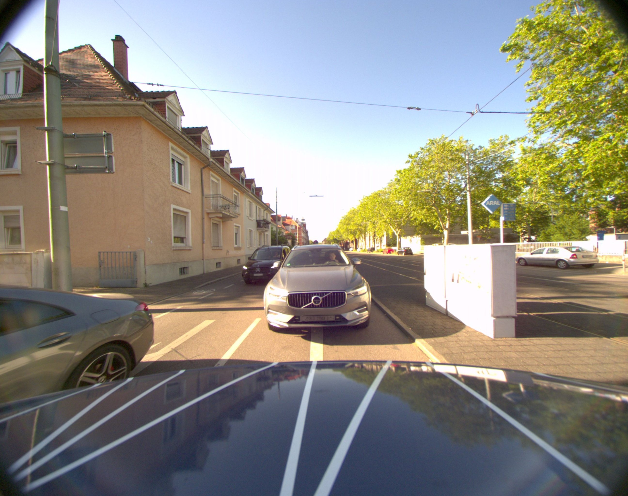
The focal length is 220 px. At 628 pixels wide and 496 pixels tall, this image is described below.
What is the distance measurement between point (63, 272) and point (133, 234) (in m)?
3.71

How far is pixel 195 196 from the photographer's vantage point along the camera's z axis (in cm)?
1331

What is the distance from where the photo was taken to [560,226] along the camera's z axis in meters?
21.9

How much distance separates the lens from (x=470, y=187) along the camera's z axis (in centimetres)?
3012

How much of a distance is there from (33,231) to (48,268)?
5.84 metres

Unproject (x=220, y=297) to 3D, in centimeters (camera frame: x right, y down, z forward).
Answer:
(-355, 174, 825)

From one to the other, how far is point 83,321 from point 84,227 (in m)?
10.3

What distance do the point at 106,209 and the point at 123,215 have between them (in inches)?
29.3

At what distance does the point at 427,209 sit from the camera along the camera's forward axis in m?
31.6

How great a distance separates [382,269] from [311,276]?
11.1 m

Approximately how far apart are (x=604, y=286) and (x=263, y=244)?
91.4ft

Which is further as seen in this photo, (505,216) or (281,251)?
(505,216)

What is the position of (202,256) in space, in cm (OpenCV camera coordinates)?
(-711, 39, 1396)

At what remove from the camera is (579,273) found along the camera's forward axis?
12.2 metres

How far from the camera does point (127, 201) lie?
30.1ft

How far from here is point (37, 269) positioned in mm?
5765

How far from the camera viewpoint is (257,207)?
1058 inches

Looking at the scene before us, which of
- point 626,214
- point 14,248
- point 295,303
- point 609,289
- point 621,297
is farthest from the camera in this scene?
point 626,214

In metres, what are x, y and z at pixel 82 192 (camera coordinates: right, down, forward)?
(-9.67, -2.39, 9.18)

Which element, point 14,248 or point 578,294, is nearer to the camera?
point 578,294

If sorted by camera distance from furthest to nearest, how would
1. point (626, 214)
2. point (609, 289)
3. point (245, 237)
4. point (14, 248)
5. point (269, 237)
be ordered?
point (626, 214) > point (269, 237) > point (245, 237) > point (14, 248) > point (609, 289)

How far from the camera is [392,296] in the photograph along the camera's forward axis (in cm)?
693

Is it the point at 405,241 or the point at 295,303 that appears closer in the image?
the point at 295,303
